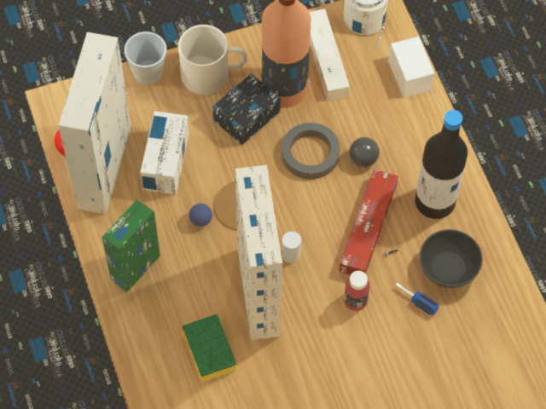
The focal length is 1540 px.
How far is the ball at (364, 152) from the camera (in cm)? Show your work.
Real size ≈ 5.5 cm
Edges: (364, 137), (364, 167)
Apparent size = 167 - 137 = 30 px
Depth = focal length · real size / apparent size = 1540 · 5.5 / 30 = 282.3 cm
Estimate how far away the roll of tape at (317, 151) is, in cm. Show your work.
Real size ≈ 10.6 cm
Edges: (281, 151), (339, 151)
Apparent size = 339 - 281 = 58 px
Depth = focal length · real size / apparent size = 1540 · 10.6 / 58 = 281.4 cm
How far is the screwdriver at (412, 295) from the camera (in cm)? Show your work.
Real size ≈ 8.8 cm
Edges: (396, 284), (436, 311)
Apparent size = √((436 - 396)² + (311 - 284)²) = 48 px
Depth = focal length · real size / apparent size = 1540 · 8.8 / 48 = 282.3 cm
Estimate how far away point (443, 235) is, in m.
2.78
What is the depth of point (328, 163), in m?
2.85
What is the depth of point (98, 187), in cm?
273.5
